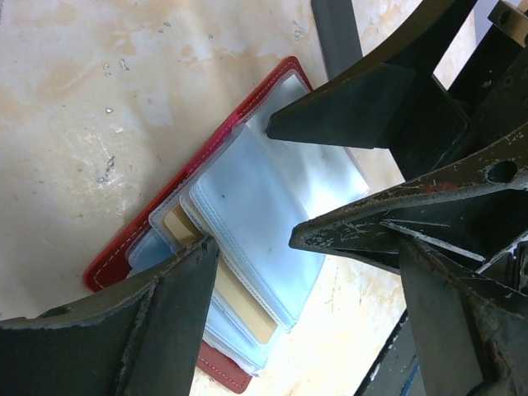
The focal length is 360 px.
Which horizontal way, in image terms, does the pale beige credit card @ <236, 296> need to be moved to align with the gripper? right
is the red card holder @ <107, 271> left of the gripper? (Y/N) Y
